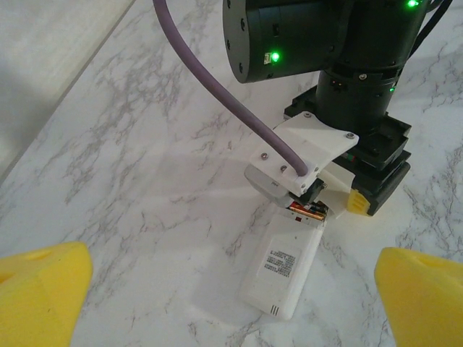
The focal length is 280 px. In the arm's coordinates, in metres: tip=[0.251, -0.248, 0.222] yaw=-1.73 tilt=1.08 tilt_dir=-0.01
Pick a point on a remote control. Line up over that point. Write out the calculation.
Remote control: pixel (283, 271)
Spot straight below the gripper: (294, 313)
Error right in the image ~ -0.006 m
Error up in the image ~ 0.037 m
Image right, in the arm's axes = (cos(yaw), sin(yaw)) = (cos(-1.73), sin(-1.73)) = (-0.159, -0.987)
Image up, in the arm's axes = (-sin(yaw), cos(yaw)) = (0.987, -0.159)
Move = error right * image right + error up * image up = -0.006 * (-0.159, -0.987) + 0.037 * (0.987, -0.159) = (0.037, 0.000) m
Target = tip + move = (0.251, -0.248) + (0.037, 0.000) = (0.288, -0.248) m
Length of the move = sqrt(0.037**2 + 0.000**2) = 0.037 m
Lined up before the move (within 0.02 m)? 0.037 >= 0.02, so no
